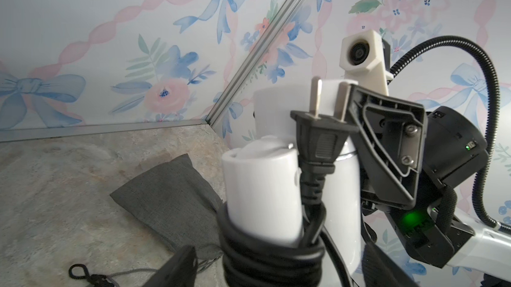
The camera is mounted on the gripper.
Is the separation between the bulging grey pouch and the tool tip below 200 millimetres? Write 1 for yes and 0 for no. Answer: 0
